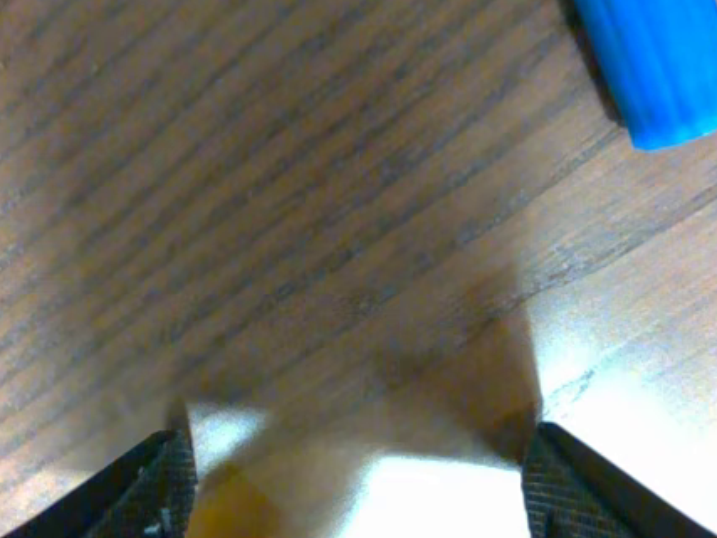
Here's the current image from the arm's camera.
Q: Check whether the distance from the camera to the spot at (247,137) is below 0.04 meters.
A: No.
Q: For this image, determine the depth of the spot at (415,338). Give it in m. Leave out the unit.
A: 0.092
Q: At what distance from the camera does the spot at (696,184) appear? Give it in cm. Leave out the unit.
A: 8.5
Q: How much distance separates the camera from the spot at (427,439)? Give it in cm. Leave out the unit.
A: 9.8
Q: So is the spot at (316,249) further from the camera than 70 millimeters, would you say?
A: Yes.
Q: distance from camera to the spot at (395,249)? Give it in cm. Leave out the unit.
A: 8.8
